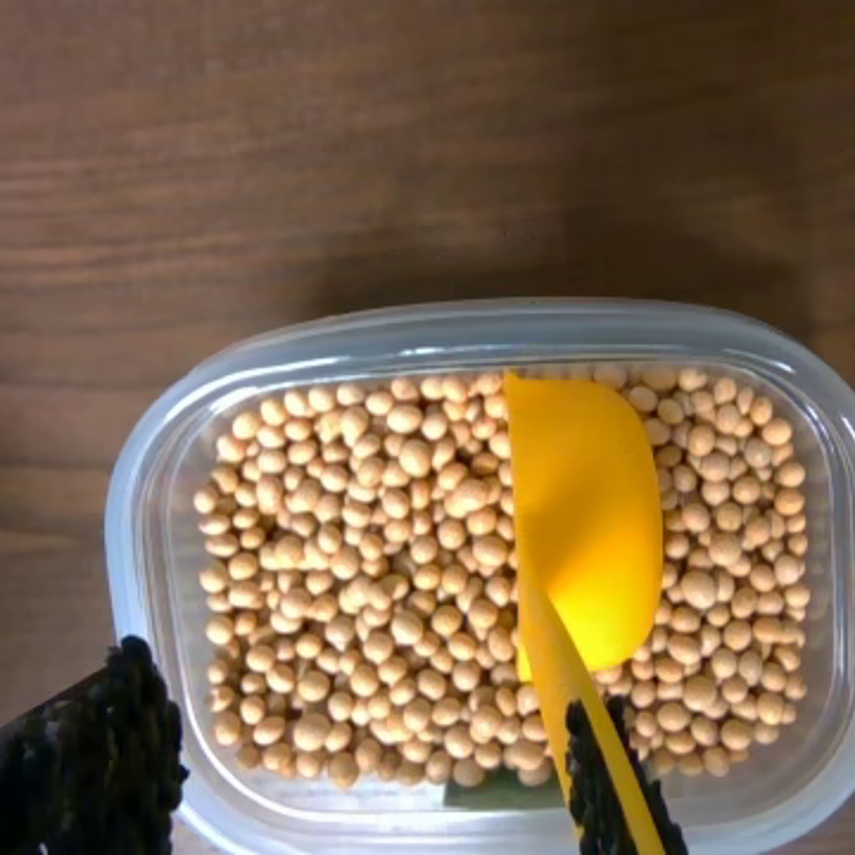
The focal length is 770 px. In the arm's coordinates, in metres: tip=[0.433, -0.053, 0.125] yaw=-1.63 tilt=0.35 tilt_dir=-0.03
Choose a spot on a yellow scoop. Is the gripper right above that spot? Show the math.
Yellow scoop: pixel (583, 461)
Spot straight below the gripper: (534, 595)
Error right in the picture ≈ 0.009 m
Error up in the picture ≈ 0.023 m
Picture right, in the arm's axes = (cos(yaw), sin(yaw)) = (cos(-1.63), sin(-1.63)) = (-0.059, -0.998)
Picture up, in the arm's axes = (-sin(yaw), cos(yaw)) = (0.998, -0.059)
Move = error right * picture right + error up * picture up = 0.009 * (-0.059, -0.998) + 0.023 * (0.998, -0.059) = (0.022, -0.010) m
Target = tip + move = (0.433, -0.053) + (0.022, -0.010) = (0.455, -0.063) m
Length of the move = sqrt(0.022^2 + (-0.010)^2) = 0.024 m
Lined up (within 0.02 m)? 0.024 >= 0.02, so no
